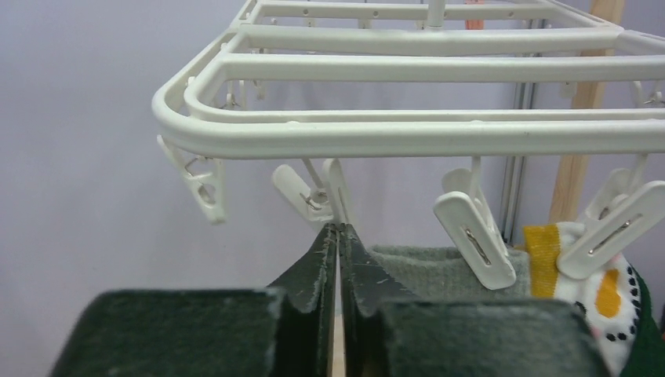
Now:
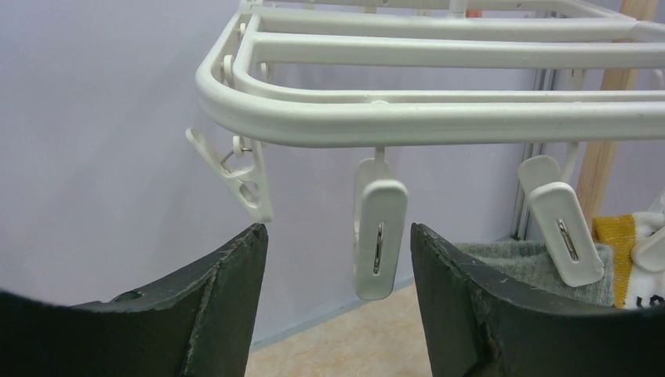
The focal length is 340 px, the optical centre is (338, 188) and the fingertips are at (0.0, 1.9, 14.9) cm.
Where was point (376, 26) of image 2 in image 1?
[351, 41]
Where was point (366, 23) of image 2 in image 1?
[341, 38]
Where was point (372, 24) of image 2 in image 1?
[346, 40]
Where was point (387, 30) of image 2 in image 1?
[364, 46]
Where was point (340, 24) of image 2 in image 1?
[319, 41]
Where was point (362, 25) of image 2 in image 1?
[338, 41]
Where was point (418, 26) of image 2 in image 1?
[391, 40]
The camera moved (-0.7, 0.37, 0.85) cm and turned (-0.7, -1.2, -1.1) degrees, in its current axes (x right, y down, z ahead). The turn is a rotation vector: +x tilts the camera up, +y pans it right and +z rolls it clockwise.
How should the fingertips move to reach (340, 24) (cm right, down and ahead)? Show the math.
Match in image 1: (319, 41)
Lens distortion: small
With the camera's turn undone = (319, 41) rotated by (0.7, 1.2, 1.1) degrees = (329, 36)
Shift in y = 36 − 24 = 12 px
Pixels from centre = 36 − 188 = -152 px
Depth = (focal length × move down − pixels from centre × move ahead) ÷ shift = (340 × 0.37 − (-152) × 0.85) ÷ 12 = (125.8 − (-129.2)) ÷ 12 = 255 ÷ 12 = 21.2 cm
Right of the camera = (x − centre x) × depth ÷ focal length = (340 − 338) × 21.2 ÷ 340 = 0.1 cm
Down from the camera = (y − centre y) × depth ÷ focal length = (24 − 188) × 21.2 ÷ 340 = -10.2 cm
Offset = (right, down, depth) − fingertips = (0.1, -10.2, 21.2) − (0.0, 1.9, 14.9) = (0.1, -12.1, 6.3) cm
Is that point where the fingertips would close? no
